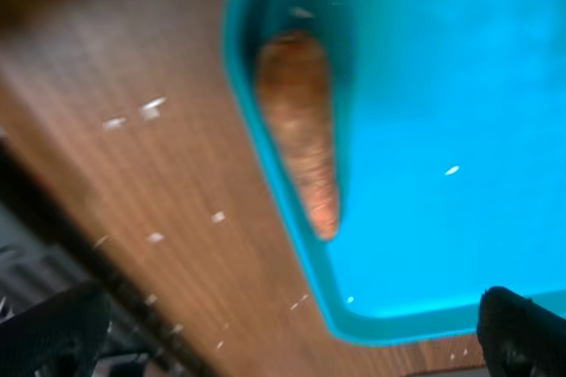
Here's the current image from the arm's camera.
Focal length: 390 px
Q1. Estimate how far the teal tray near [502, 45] sits to the left or right of the gripper tips. [cm]
A1. right: 8.0 cm

Q2. For alignment with the teal tray, how much vertical motion in the tool frame does the gripper need, in cm?
A2. up: 4.8 cm

Q3. How far does the hand have to reach forward to get level with the teal tray, in cm?
A3. 8.1 cm

